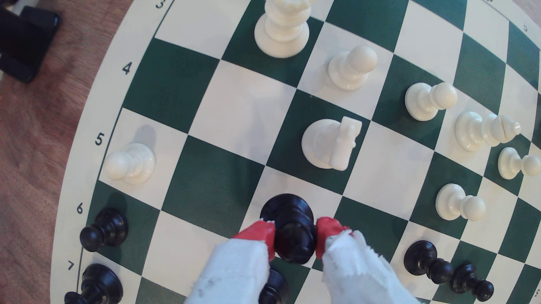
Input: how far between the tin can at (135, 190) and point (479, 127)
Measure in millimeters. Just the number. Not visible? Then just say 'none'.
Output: none
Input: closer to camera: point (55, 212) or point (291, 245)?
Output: point (291, 245)
